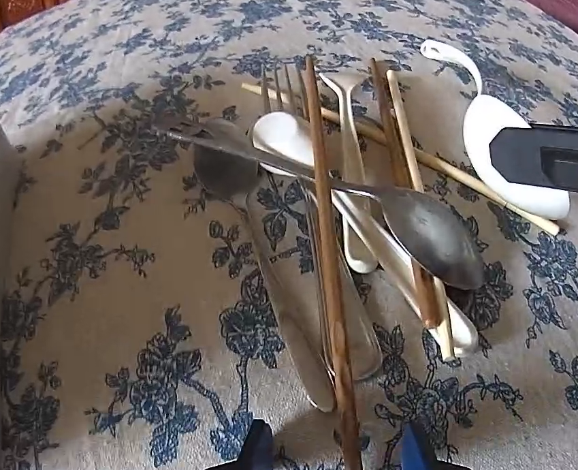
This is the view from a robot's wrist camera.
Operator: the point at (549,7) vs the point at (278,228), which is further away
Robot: point at (549,7)
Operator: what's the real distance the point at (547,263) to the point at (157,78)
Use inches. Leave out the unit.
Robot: 10.3
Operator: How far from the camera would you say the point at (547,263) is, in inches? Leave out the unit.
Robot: 6.3
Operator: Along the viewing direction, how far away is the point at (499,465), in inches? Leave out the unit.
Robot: 4.2
